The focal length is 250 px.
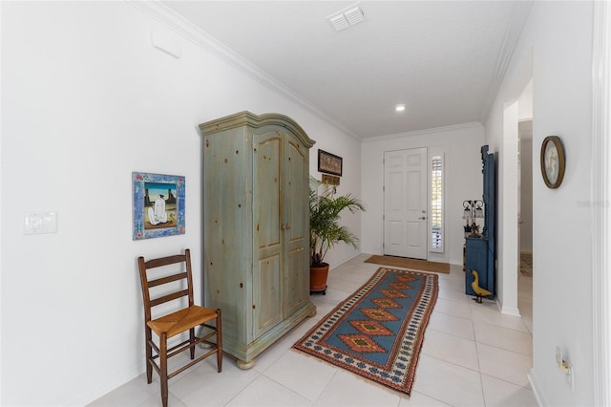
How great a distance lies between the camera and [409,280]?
387 cm

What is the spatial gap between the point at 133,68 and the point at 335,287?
3.29 meters

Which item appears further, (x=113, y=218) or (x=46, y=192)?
(x=113, y=218)

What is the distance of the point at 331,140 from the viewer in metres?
4.54

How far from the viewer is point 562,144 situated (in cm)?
126

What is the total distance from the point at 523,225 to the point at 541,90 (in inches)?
215

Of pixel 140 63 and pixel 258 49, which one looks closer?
pixel 140 63

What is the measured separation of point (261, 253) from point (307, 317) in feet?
3.68

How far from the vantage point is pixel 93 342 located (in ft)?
5.24

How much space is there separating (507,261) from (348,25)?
9.37 ft

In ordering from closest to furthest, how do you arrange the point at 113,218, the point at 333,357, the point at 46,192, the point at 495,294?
the point at 46,192
the point at 113,218
the point at 333,357
the point at 495,294

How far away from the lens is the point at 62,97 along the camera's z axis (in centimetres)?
146

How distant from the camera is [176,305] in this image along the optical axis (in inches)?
80.7

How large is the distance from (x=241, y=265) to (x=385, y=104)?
310cm

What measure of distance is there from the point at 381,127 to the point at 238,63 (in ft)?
10.5

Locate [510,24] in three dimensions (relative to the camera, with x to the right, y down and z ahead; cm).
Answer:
(160, -140, 197)

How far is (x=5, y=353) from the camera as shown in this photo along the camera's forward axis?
1.29 metres

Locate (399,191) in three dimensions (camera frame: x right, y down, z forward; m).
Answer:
(2.02, -0.26, 5.41)

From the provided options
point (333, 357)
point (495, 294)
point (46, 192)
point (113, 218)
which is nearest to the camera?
point (46, 192)

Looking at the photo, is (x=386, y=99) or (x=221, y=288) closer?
(x=221, y=288)

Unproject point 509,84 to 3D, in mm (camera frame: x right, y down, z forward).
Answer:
(1955, -1140, 2416)

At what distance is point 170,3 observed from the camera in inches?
71.9

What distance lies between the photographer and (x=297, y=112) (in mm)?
3557
